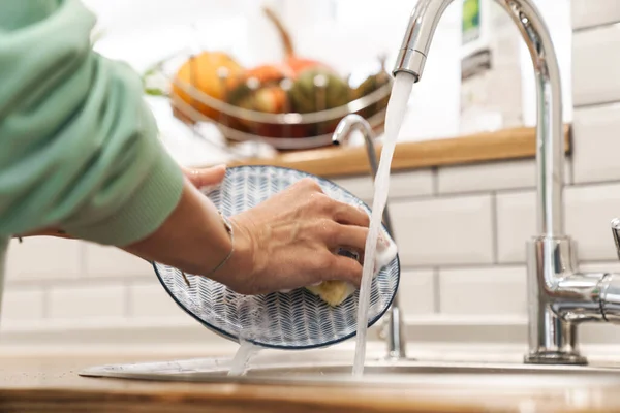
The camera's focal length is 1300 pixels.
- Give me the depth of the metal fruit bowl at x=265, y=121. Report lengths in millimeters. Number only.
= 1517
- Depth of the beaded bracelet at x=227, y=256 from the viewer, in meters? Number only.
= 1.040
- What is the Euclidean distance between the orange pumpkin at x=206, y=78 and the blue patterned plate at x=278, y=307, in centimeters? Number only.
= 45.2
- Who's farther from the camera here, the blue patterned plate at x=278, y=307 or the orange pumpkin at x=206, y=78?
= orange pumpkin
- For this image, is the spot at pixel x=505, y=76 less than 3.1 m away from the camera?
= yes
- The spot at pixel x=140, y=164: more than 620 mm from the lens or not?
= yes
